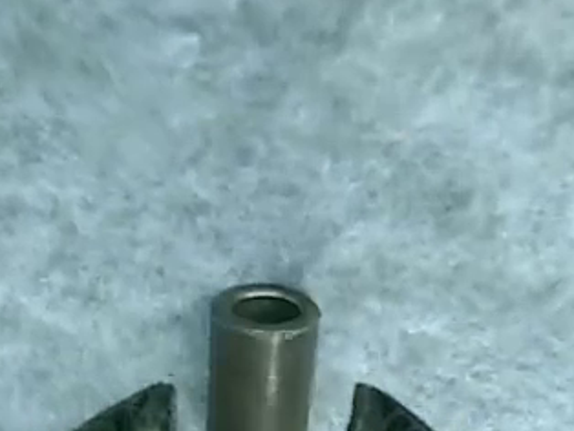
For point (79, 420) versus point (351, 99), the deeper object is point (79, 420).
